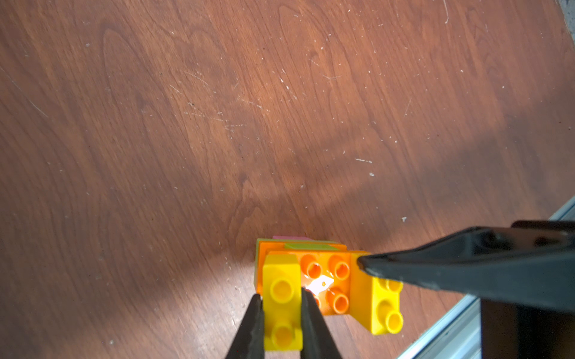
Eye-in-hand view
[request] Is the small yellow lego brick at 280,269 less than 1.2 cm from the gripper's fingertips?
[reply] no
